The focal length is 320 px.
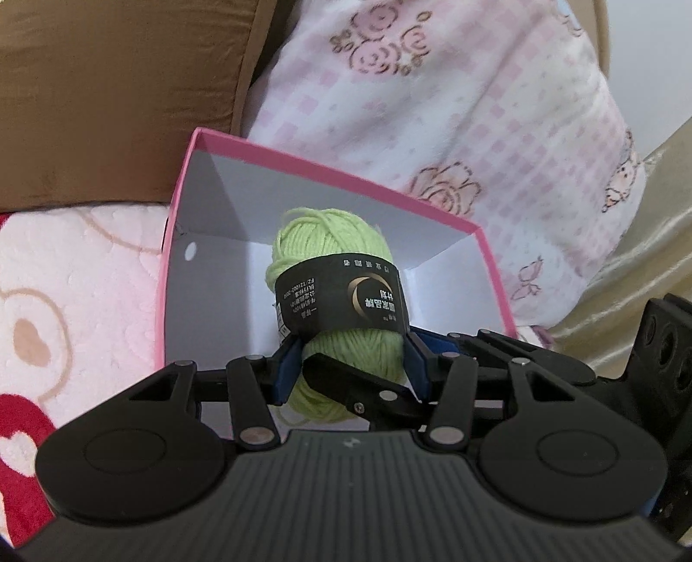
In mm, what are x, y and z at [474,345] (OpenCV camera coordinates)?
(72, 45, 173)

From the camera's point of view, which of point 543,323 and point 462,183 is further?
point 543,323

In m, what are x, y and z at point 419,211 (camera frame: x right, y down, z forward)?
(0.062, -0.049, 0.277)

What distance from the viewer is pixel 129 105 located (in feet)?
0.508

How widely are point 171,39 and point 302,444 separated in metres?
0.220

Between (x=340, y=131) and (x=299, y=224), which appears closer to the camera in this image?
(x=299, y=224)

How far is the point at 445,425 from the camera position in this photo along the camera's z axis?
62mm

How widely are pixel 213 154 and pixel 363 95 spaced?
126mm

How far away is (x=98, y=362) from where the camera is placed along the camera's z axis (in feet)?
0.535

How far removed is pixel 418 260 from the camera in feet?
1.218

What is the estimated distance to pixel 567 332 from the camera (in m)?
0.782

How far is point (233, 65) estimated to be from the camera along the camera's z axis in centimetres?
18.4

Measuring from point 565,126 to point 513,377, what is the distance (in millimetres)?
336

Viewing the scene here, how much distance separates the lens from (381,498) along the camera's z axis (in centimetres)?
4.4

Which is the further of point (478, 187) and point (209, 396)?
point (478, 187)

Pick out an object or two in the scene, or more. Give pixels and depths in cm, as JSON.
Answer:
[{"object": "green yarn ball", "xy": [333, 281], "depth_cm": 15.1}, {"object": "open pink box", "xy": [494, 278], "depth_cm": 30.1}, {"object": "fluffy white-and-pink blanket", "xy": [78, 277], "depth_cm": 17.3}]

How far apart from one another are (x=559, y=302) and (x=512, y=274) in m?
0.156

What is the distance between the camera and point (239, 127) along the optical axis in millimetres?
241
